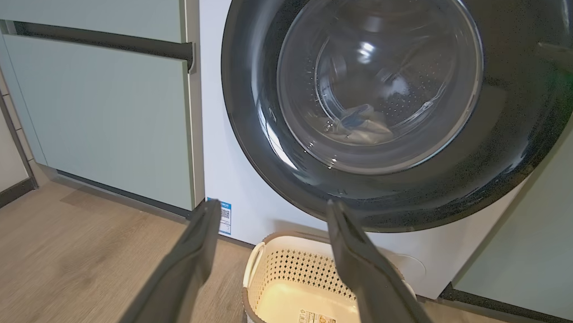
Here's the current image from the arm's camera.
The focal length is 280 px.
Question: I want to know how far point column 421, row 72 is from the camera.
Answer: I'd estimate 0.424 meters.

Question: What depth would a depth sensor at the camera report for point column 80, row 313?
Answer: Somewhere near 0.545 meters.

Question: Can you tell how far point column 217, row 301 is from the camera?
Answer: Estimated at 0.605 meters.

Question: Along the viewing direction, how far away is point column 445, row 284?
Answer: Somewhere near 0.611 meters.

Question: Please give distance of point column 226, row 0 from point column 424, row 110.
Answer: They're about 0.364 meters apart.

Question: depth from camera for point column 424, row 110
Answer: Roughly 0.444 meters.

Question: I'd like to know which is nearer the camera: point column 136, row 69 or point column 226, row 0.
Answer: That would be point column 226, row 0.

